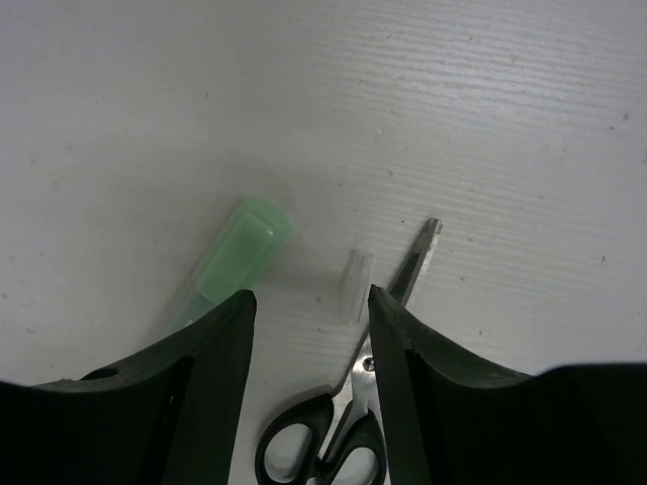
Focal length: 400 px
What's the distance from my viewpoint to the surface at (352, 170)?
About 16.4 cm

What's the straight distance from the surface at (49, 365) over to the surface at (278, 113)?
About 16.5 cm

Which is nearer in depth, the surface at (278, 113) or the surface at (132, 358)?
The surface at (132, 358)

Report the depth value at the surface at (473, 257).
About 17.1 cm

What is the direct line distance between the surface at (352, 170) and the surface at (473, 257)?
About 6.4 cm

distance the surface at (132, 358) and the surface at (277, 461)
About 14.5 cm

